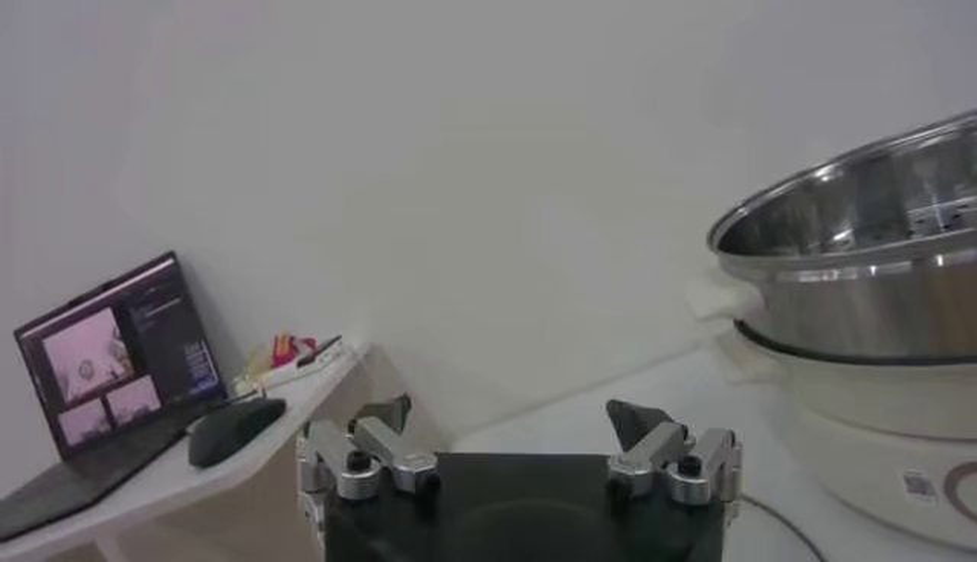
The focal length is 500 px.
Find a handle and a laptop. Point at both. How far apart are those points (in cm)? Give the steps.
Handle: pixel (721, 297), depth ≈ 37.6 cm
Laptop: pixel (116, 350), depth ≈ 81.8 cm
Offset in the image plane ≈ 79.5 cm
Depth offset = 81.8 − 37.6 = 44.2 cm
Total distance = √(offset in the image plane² + depth offset²) = √(79.5² + 44.2²) = 91.0 cm
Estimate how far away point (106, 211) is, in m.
0.802
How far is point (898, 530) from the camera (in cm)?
35.9
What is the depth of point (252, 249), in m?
0.780
